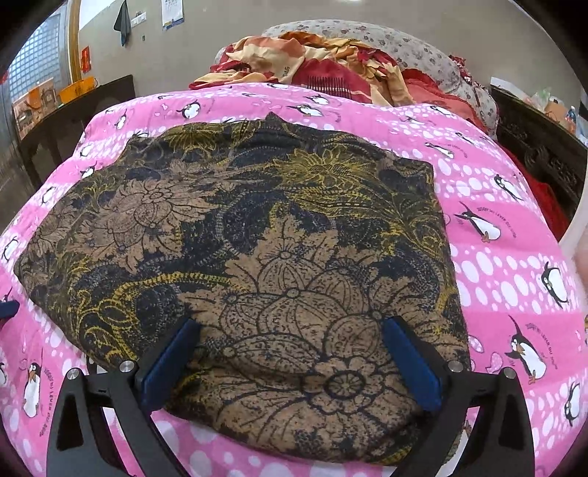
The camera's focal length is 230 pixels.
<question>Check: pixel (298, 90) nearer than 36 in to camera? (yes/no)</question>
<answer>yes</answer>
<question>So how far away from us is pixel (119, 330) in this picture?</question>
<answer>4.1 in</answer>
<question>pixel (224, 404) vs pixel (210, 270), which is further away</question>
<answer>pixel (210, 270)</answer>
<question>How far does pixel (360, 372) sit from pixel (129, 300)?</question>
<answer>5.7 in</answer>
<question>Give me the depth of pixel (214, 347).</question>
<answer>4.1 in</answer>
